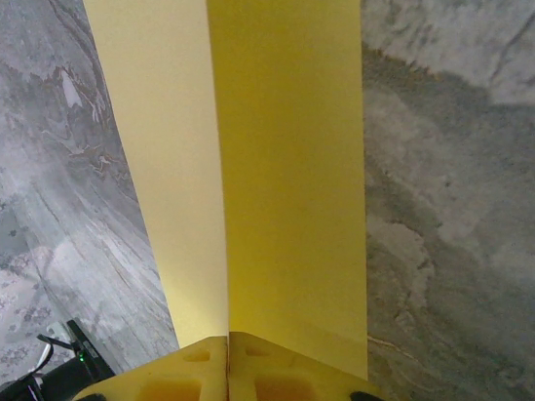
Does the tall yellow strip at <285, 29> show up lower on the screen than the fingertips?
no

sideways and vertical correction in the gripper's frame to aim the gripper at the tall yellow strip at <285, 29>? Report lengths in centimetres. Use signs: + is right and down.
+1.0, -7.2

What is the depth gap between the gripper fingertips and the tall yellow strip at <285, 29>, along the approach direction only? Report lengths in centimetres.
0.8

